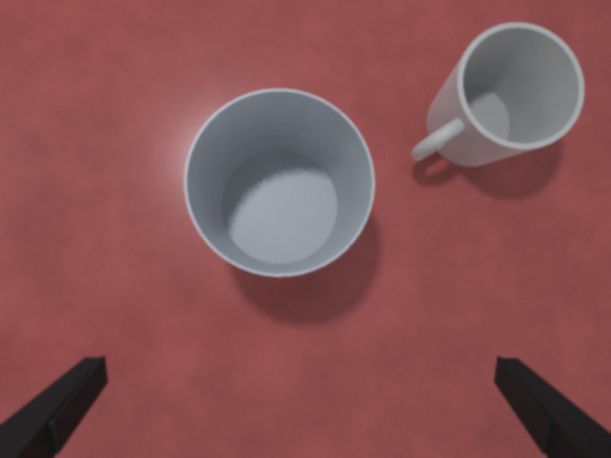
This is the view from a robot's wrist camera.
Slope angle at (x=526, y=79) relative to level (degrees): 85
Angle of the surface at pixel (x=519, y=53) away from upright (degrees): 5
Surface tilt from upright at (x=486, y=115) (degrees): 90
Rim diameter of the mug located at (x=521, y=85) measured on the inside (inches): 3.0
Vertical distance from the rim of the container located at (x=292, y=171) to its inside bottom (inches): 4.2
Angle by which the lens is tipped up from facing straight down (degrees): 6
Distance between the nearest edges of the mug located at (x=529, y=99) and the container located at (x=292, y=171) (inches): 1.9
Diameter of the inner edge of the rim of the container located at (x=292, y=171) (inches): 4.1
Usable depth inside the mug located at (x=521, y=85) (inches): 3.1
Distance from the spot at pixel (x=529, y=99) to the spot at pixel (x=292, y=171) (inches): 7.4
